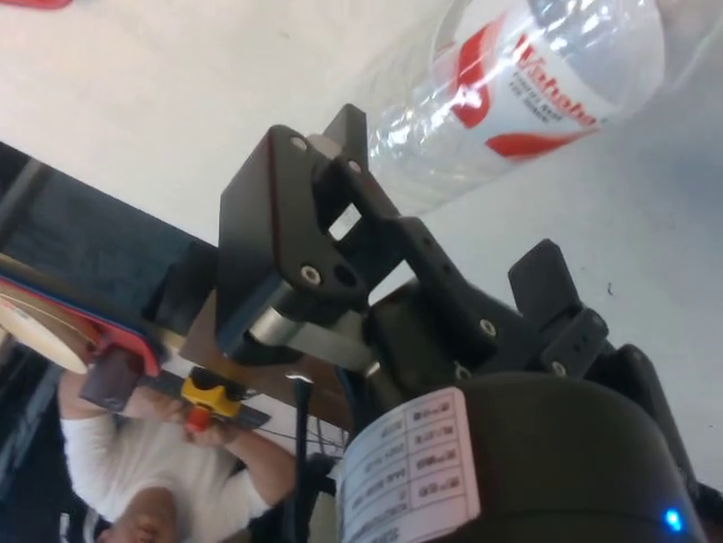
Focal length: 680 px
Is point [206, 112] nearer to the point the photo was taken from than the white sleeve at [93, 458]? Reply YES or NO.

YES.

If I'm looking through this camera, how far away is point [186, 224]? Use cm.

56.6

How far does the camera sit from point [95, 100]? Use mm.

444

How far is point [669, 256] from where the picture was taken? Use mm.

381

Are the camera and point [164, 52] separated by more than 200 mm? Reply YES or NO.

YES.

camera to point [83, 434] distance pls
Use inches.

66.7

